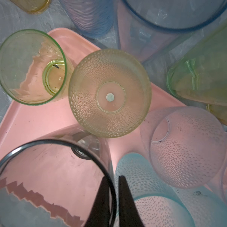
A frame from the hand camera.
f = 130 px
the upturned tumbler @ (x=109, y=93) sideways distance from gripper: Left by 0.7 cm
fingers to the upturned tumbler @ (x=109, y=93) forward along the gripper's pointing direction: 5.0 cm
